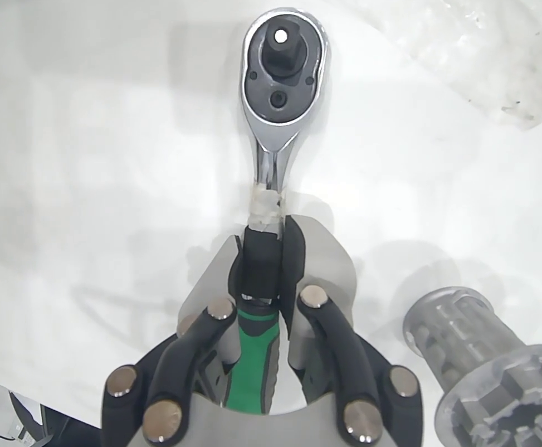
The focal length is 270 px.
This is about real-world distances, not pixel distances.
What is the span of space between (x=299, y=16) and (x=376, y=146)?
0.196ft

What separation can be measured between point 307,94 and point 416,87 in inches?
1.92

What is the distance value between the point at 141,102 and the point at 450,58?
0.442 feet

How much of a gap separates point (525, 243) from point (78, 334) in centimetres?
25.5

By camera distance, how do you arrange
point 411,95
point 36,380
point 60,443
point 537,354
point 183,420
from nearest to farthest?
1. point 183,420
2. point 537,354
3. point 411,95
4. point 36,380
5. point 60,443

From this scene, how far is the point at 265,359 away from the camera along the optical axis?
100 mm

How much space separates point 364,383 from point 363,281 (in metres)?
0.081

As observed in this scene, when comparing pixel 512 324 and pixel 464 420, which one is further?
pixel 512 324

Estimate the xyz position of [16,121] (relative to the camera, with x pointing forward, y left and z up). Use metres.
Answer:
(0.130, 0.128, 0.051)

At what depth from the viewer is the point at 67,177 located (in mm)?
136

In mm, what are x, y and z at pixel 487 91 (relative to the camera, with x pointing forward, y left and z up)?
(106, -90, 55)

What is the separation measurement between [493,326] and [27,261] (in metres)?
0.243

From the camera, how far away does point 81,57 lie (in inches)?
4.67

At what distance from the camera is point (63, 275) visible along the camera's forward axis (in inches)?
6.09

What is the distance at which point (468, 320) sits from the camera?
11.4 centimetres

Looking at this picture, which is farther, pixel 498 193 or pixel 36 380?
pixel 36 380

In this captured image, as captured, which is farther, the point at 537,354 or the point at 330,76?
the point at 330,76

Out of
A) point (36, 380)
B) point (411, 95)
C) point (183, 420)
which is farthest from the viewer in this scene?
point (36, 380)

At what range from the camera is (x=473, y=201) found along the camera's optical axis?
0.120m

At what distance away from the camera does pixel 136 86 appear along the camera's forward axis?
0.120 metres

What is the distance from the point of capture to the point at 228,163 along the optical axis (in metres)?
0.126

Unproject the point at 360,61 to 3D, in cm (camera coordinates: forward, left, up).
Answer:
(10.8, -3.7, 6.6)

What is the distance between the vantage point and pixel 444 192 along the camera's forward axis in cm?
12.0
